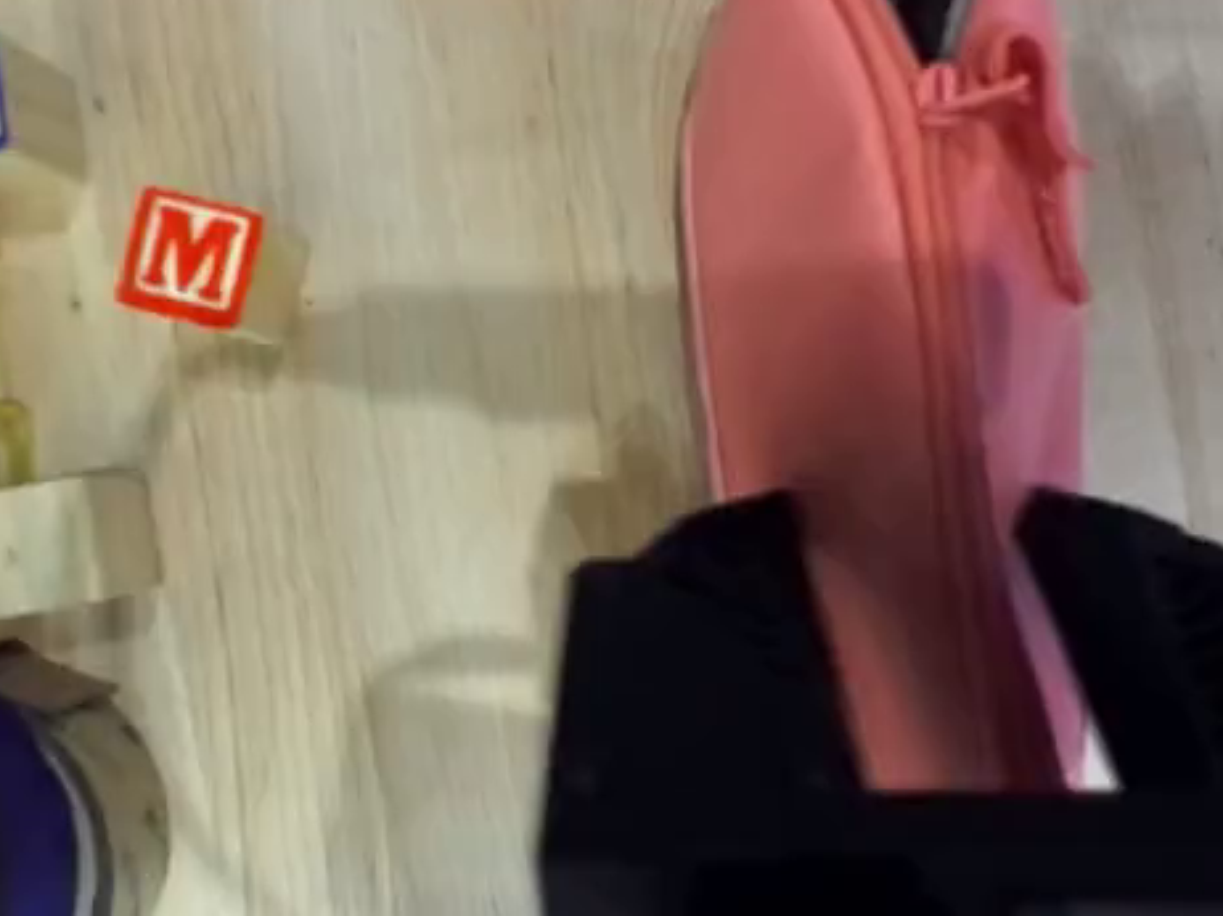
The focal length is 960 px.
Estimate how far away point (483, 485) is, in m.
0.259
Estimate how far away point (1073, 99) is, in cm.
26.4
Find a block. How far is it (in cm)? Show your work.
Position in the image: (215, 266)
Edges: (202, 324), (231, 206)
Apparent size = √((231 - 202)² + (324 - 206)²) = 122 px
Actual size ≈ 2.9 cm
Depth = focal length × actual size / apparent size = 960 × 2.9 / 122 = 22.8 cm
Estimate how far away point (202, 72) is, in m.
0.258
